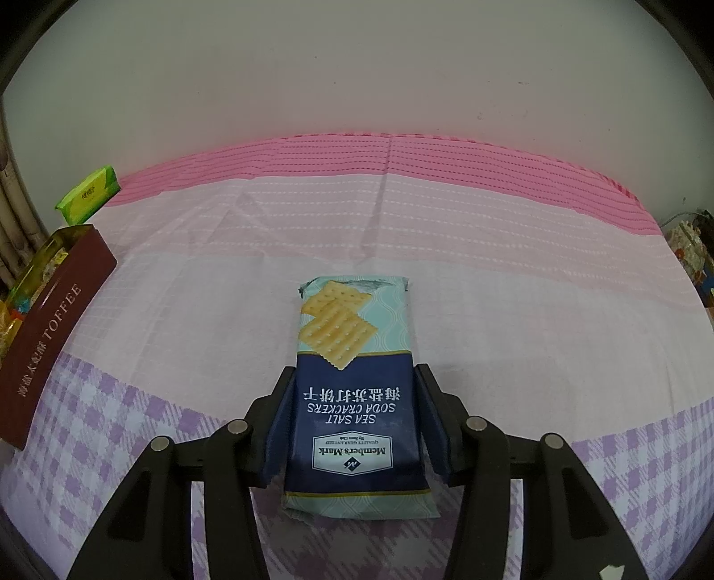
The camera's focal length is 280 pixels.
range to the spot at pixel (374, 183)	24.9 centimeters
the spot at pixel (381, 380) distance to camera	10.9 centimeters
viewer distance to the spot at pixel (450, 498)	8.7 centimeters
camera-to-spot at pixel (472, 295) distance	15.8 centimeters
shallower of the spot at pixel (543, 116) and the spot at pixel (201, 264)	The spot at pixel (201, 264)
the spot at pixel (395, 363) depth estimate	11.4 centimeters
